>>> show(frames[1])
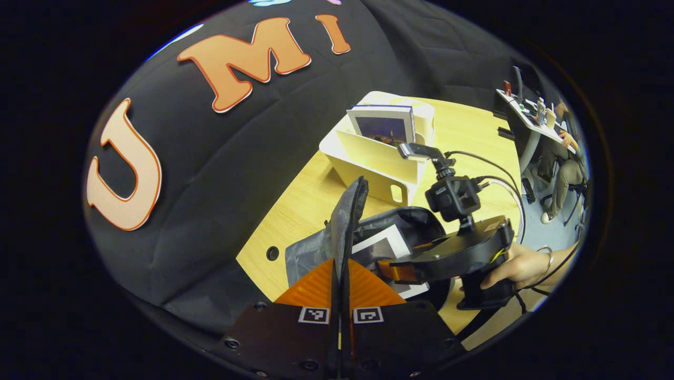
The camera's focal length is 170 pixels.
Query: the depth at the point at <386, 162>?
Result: 44.3 cm
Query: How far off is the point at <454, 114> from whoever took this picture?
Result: 56.8 cm
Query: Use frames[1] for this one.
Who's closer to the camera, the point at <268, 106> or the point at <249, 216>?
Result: The point at <268, 106>
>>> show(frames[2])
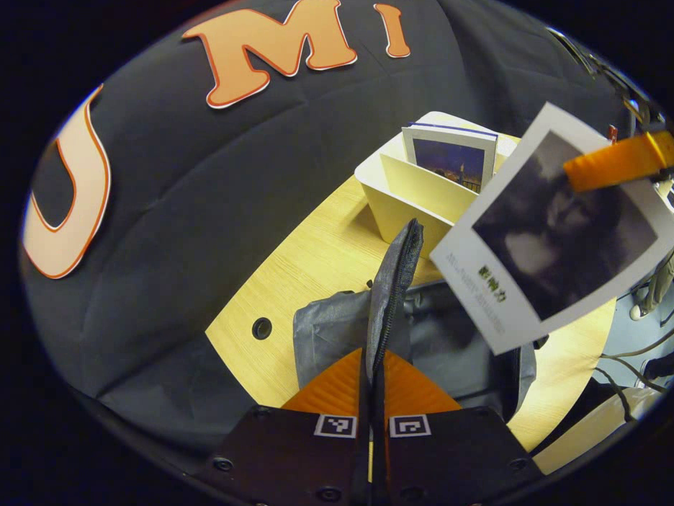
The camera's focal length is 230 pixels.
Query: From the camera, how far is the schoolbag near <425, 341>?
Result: 33.3 cm
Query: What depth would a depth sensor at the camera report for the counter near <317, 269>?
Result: 52.7 cm
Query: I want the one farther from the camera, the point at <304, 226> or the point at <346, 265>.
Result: The point at <304, 226>
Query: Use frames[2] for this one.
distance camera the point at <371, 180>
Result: 41.1 cm
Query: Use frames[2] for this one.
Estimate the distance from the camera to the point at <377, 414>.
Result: 7.1 cm
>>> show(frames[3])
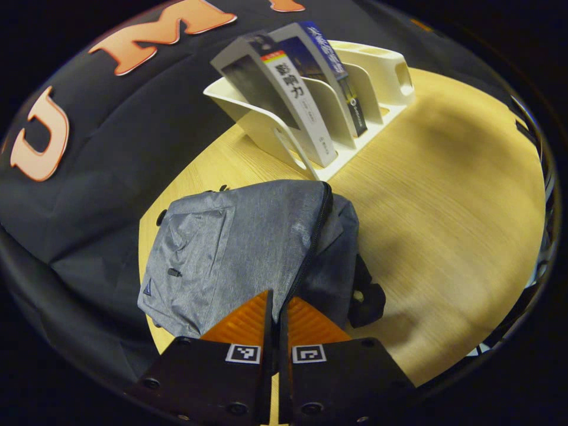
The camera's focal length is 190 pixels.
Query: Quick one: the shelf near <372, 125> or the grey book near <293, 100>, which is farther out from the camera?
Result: The shelf
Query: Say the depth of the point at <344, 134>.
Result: 24.8 cm
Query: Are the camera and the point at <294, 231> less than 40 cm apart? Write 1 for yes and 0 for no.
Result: 1
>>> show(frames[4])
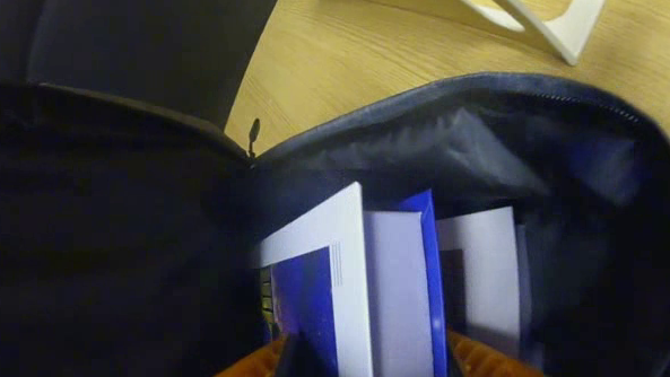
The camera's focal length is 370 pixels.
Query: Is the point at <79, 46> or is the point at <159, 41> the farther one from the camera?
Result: The point at <159, 41>
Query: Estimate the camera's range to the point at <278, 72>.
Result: 49.9 cm
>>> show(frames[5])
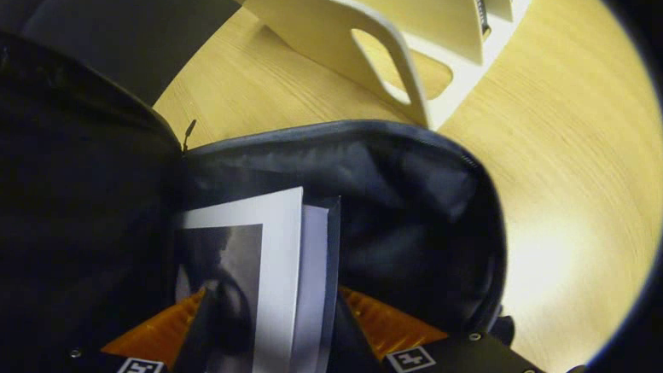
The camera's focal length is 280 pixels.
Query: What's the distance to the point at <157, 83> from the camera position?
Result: 45.4 cm
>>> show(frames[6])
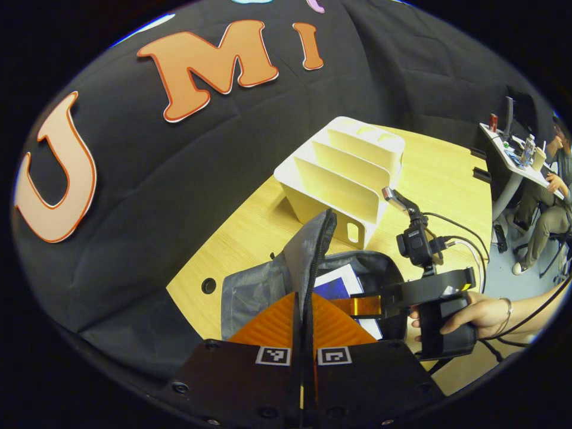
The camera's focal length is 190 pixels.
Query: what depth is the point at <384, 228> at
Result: 46.5 cm
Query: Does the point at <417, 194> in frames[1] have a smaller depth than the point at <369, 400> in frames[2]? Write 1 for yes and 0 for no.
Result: 0
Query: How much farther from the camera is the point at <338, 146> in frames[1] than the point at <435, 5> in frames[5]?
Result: 24.1 cm
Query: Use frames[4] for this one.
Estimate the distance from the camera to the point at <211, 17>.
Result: 47.9 cm
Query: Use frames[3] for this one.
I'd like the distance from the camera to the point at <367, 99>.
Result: 23.3 cm
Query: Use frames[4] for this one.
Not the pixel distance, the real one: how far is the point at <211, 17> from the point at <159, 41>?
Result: 9.0 cm
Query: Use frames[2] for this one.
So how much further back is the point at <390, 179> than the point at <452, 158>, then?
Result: 10.5 cm
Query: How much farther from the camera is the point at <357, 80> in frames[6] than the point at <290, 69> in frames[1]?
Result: 24.6 cm
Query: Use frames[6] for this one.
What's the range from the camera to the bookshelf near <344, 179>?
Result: 40.9 cm
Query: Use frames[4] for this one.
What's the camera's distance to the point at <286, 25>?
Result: 48.6 cm
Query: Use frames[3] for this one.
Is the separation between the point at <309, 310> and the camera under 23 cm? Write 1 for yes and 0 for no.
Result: 1
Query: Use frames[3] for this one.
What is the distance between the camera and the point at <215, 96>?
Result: 24.3 cm
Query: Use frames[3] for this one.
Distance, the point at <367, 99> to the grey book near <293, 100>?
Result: 15.0 cm
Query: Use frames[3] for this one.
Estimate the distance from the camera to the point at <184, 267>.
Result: 24.5 cm
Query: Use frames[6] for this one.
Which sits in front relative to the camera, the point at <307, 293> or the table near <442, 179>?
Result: The point at <307, 293>
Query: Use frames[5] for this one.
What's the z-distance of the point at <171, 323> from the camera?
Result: 7.9 cm
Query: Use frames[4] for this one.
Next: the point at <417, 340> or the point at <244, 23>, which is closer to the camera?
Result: The point at <417, 340>
